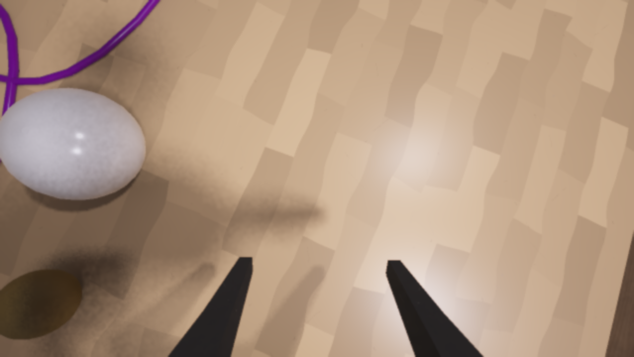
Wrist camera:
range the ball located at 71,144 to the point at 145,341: 14 centimetres
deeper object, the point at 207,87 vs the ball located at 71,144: the point at 207,87
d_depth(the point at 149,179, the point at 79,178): 5 centimetres
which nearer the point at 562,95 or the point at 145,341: the point at 145,341
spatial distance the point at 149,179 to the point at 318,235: 13 centimetres
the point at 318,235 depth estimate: 20 centimetres
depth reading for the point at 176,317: 19 centimetres
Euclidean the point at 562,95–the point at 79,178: 36 centimetres
